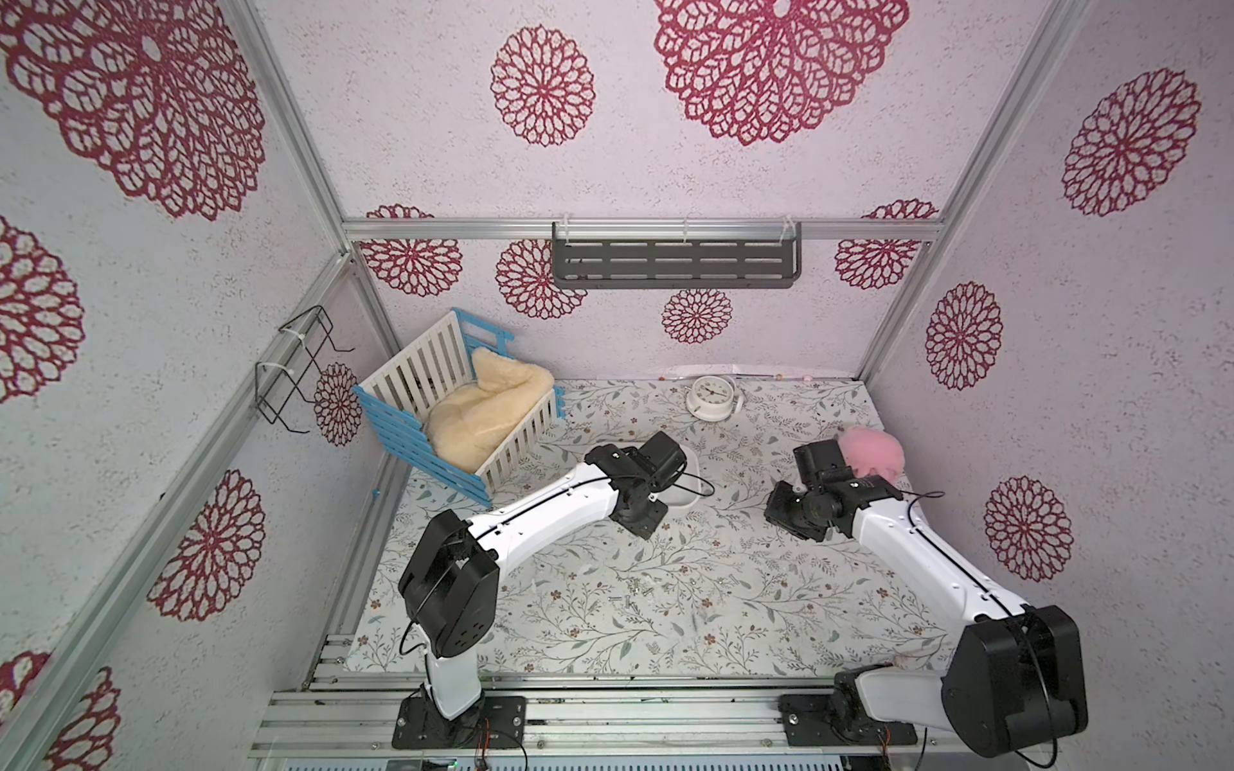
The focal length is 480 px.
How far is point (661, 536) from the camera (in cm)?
96.5
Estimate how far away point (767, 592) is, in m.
0.890
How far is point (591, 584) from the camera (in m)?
0.901
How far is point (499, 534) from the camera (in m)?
0.489
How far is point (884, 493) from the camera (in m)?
0.597
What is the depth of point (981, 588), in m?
0.460
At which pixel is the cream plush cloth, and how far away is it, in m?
(504, 387), 1.118 m
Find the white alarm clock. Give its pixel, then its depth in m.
(712, 398), 1.150 m
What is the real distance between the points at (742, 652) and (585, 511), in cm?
46.8
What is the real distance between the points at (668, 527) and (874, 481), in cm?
44.6
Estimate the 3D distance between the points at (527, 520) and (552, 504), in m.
0.035
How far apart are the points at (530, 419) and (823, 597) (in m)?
0.680
